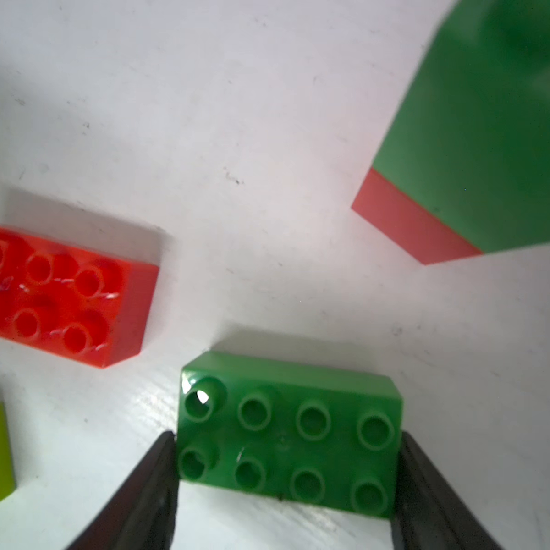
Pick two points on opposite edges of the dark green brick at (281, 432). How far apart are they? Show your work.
True size ≈ 6.1 cm
Opposite edges: (178, 417), (400, 450)
Size in the image = √((400 - 178)² + (450 - 417)²) = 224 px
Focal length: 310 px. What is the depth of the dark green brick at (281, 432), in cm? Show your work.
Depth = focal length × true size / size in the image = 310 × 6.1 / 224 = 8.4 cm
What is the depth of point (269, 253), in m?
0.110
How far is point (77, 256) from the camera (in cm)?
9.5
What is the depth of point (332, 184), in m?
0.109
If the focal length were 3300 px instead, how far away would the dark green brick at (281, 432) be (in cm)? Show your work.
Depth = focal length × true size / size in the image = 3300 × 6.1 / 224 = 89.9 cm
